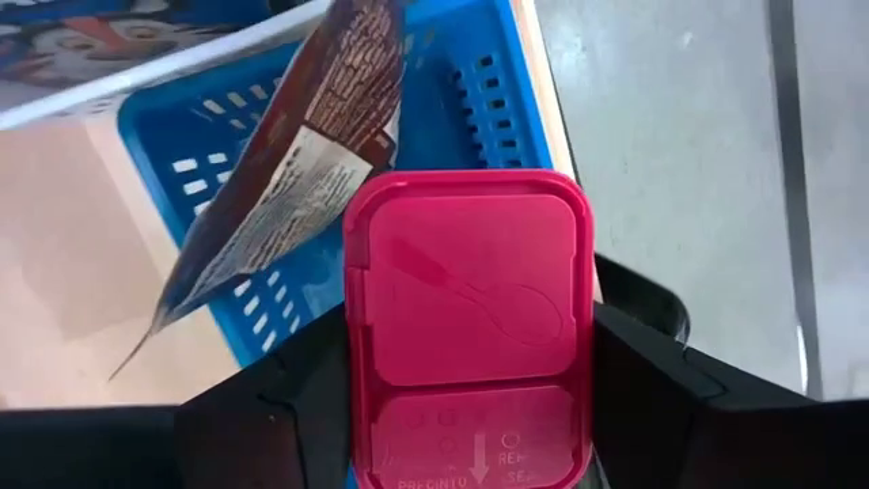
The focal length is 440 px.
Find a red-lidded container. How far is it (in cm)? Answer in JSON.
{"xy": [469, 239], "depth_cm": 8.0}
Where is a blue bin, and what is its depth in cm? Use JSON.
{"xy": [471, 127], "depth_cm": 17.6}
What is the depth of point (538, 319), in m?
0.08
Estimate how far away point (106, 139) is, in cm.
16.4
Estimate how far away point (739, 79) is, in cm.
116.4
